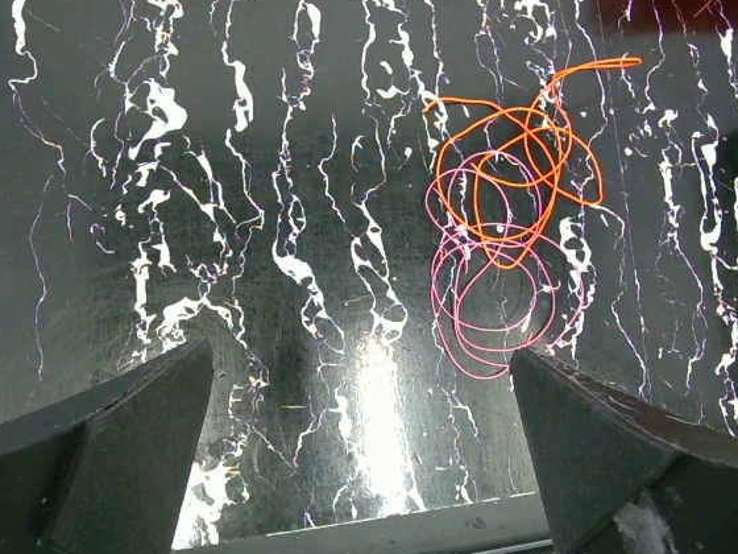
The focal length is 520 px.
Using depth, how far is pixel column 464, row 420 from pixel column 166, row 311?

8.6 inches

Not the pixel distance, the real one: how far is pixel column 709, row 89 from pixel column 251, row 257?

16.5 inches

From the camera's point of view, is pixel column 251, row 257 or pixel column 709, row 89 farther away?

pixel column 709, row 89

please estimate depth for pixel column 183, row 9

14.5 inches

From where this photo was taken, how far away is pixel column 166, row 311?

13.3 inches

